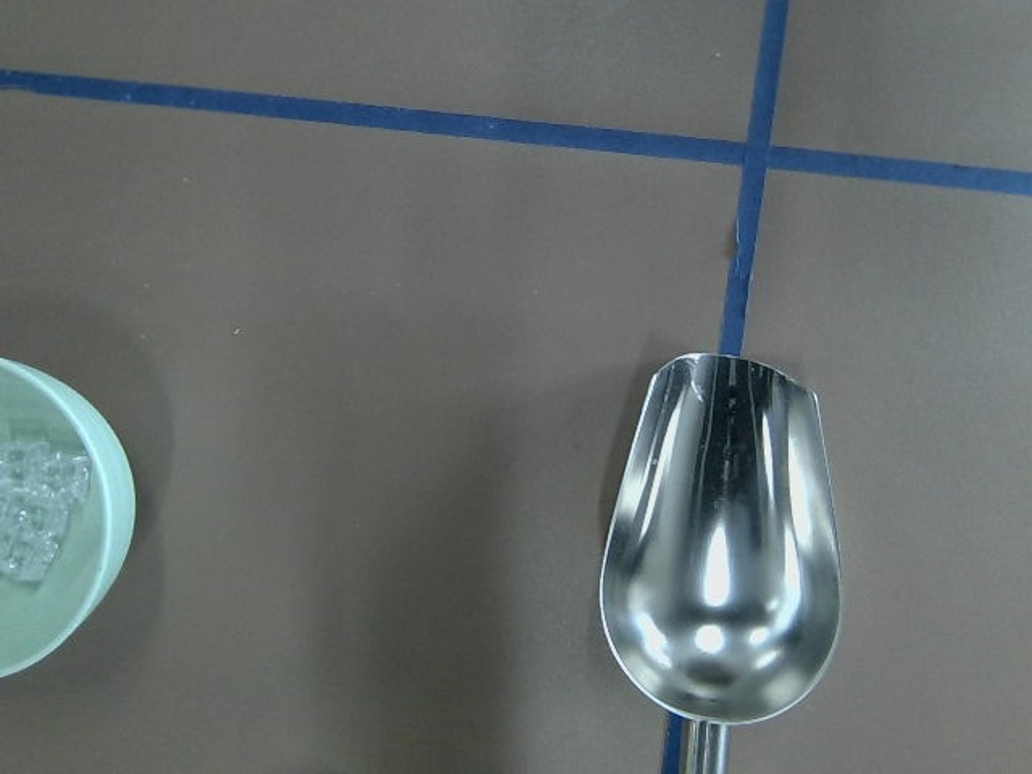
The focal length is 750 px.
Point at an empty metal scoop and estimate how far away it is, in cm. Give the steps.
Position in the image: (721, 550)
Edge pixels: (704, 725), (750, 361)
Size in the image = sqrt((750 - 704)^2 + (725 - 361)^2) = 367 px
True size: about 15.2 cm
Distance from the camera = focal length * true size / size in the image = 750 * 15.2 / 367 = 31.1 cm
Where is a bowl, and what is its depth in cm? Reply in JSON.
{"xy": [81, 550], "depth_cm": 33.9}
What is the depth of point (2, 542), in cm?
34.4
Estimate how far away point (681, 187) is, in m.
0.33
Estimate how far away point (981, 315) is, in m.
0.33
